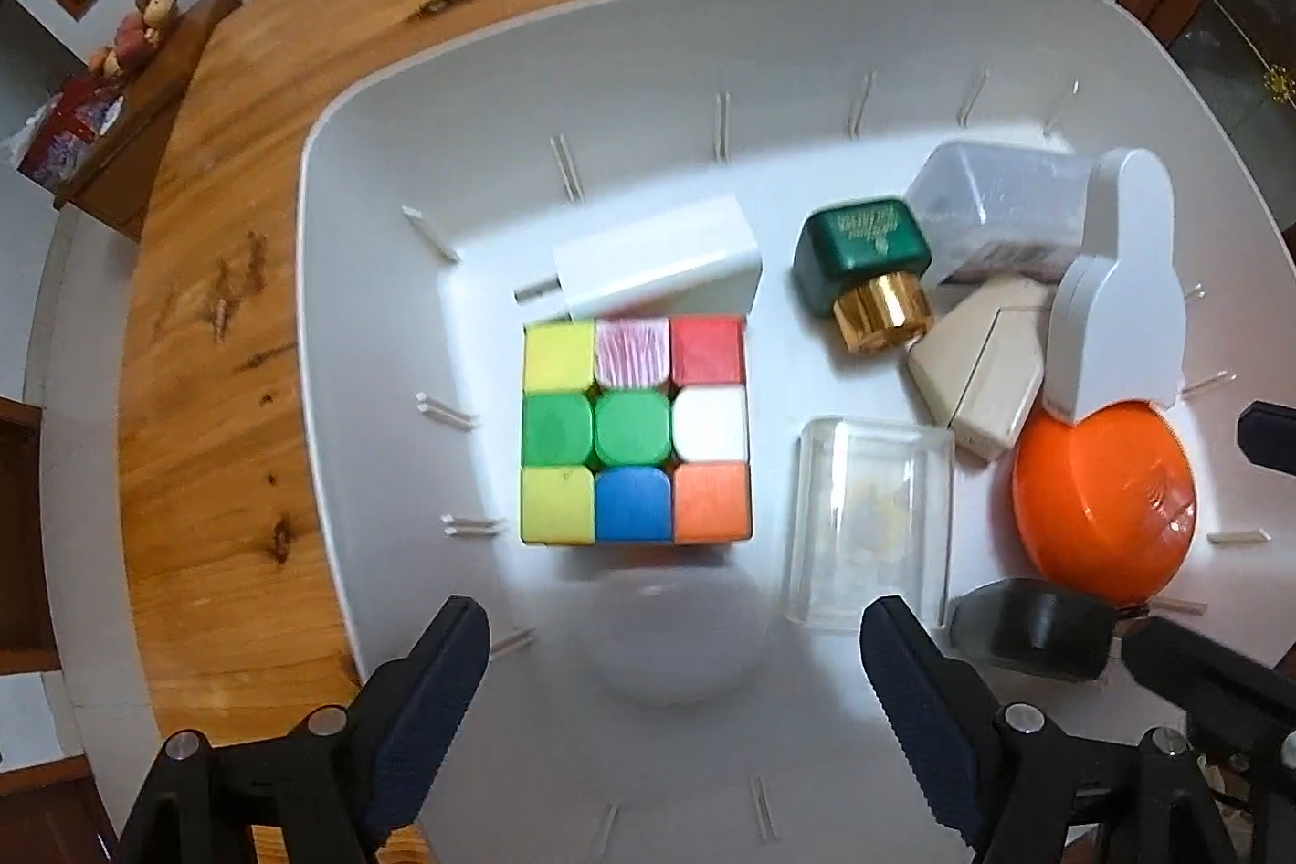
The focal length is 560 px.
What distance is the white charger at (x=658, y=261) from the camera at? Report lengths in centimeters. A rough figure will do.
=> 14 centimeters.
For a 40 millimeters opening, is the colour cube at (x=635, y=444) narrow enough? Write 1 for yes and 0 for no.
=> 0
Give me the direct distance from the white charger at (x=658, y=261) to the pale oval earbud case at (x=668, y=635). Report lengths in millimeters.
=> About 113 millimeters apart.
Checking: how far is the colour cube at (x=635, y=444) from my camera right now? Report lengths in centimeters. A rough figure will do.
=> The camera is 13 centimeters from the colour cube at (x=635, y=444).
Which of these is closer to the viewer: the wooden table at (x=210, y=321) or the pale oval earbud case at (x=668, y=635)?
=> It's the pale oval earbud case.
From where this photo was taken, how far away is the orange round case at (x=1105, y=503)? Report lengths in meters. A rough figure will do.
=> The orange round case at (x=1105, y=503) sits about 0.13 meters away.
